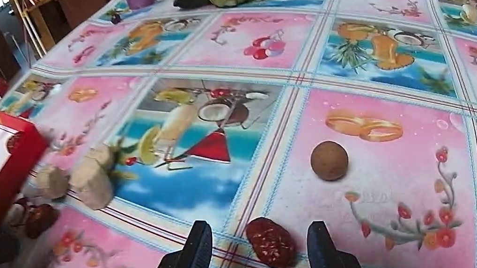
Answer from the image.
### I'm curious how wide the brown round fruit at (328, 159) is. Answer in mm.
21 mm

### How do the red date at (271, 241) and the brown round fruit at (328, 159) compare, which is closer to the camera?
The red date

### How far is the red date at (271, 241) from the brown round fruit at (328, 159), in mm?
54 mm

